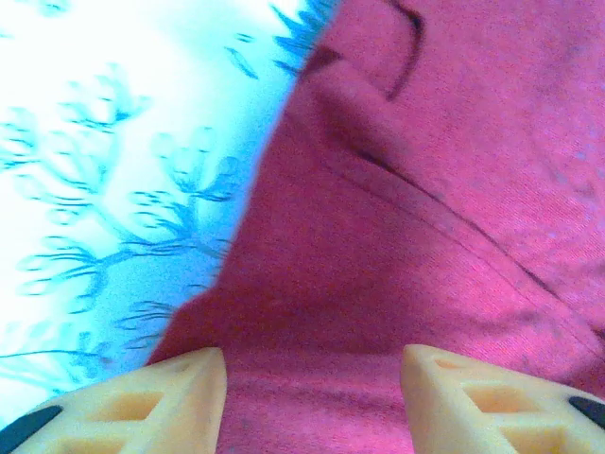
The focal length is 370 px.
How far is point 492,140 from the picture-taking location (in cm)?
10.4

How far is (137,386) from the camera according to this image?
0.071 metres

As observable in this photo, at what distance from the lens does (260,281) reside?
0.298 feet

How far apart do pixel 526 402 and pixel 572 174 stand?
8.0 cm

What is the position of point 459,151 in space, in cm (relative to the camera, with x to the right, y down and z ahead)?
(4.3, -2.1, 10.2)

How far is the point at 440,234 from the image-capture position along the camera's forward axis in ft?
0.338

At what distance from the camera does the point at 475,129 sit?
102mm

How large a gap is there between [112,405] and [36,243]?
0.038 m

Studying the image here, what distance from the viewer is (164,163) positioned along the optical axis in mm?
86

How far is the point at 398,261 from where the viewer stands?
0.101 m

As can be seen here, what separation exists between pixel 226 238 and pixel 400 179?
4.8 cm

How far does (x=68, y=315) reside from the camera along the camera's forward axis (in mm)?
82

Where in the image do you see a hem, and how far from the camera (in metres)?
(444, 203), 0.104 metres

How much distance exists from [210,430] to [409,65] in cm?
10.2

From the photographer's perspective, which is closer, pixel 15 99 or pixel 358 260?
pixel 15 99

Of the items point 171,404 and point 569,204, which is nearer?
point 171,404

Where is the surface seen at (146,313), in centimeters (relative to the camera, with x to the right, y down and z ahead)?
(-3.8, 2.1, 8.8)

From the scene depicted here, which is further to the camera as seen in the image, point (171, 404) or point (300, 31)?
point (300, 31)
